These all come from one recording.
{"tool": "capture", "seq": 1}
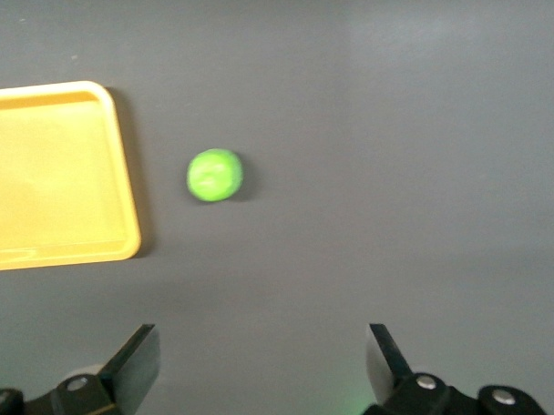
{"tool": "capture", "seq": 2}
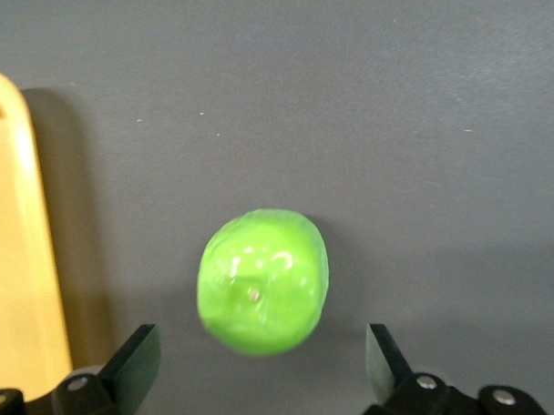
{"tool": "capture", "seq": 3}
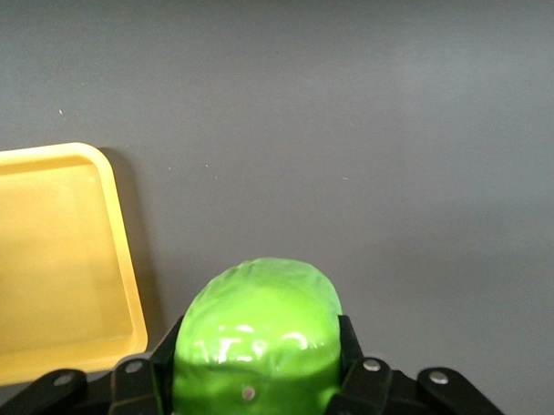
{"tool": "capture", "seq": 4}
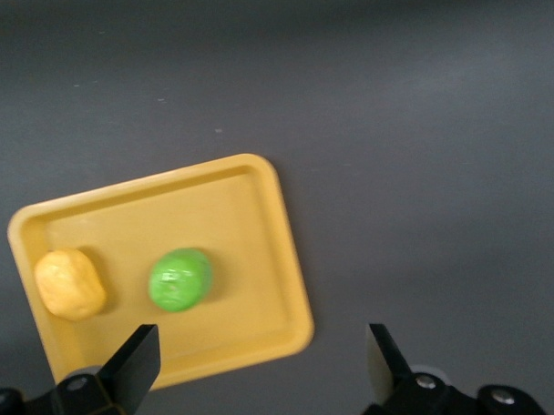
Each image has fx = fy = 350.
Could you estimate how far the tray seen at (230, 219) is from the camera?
About 46.3 centimetres.
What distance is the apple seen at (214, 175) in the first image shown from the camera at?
About 46.5 centimetres.
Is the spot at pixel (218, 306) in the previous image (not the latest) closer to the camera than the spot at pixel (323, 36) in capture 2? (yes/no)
Yes.
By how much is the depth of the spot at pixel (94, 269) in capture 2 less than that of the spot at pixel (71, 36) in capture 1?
26.2 centimetres.
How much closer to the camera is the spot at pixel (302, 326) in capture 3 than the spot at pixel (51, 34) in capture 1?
37.3 centimetres.
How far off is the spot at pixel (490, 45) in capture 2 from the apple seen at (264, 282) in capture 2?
About 19.7 centimetres.
